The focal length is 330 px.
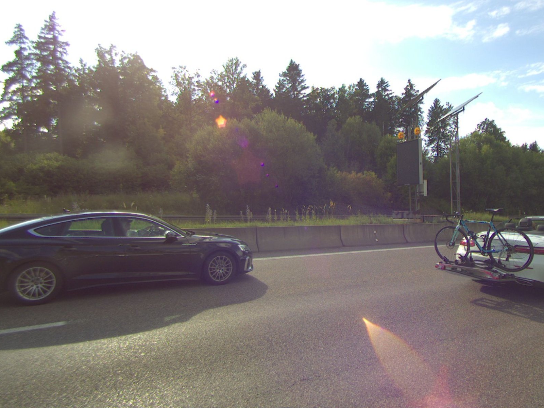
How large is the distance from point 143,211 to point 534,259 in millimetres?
29215

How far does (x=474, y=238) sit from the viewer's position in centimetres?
523

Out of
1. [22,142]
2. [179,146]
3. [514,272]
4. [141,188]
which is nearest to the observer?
[514,272]

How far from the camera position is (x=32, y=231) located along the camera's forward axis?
6.09 metres

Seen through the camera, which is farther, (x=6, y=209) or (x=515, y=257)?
(x=6, y=209)

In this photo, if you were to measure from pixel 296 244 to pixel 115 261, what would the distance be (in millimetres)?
6933

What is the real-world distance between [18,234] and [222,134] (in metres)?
28.0

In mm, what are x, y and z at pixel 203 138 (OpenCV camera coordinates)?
(-7074, -6548, 35249)

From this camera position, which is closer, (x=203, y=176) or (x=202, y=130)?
(x=203, y=176)

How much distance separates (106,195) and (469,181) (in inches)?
2028

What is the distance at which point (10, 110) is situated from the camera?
69.8 metres

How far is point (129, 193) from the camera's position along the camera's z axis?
33.6m

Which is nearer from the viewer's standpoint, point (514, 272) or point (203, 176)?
point (514, 272)

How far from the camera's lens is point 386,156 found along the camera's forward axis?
5484 centimetres

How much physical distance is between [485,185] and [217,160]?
146ft

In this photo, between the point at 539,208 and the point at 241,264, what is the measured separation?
76.2 m

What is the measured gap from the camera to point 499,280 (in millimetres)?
4902

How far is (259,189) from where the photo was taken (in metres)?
36.4

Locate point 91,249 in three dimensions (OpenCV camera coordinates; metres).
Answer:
(-2.80, 0.69, 5.42)

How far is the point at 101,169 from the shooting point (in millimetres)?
38019

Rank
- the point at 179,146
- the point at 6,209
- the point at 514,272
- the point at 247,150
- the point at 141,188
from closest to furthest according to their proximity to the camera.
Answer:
1. the point at 514,272
2. the point at 6,209
3. the point at 247,150
4. the point at 141,188
5. the point at 179,146

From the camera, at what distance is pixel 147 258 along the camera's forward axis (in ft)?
19.3

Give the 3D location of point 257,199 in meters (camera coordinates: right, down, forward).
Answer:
(-1.63, -0.53, 37.91)
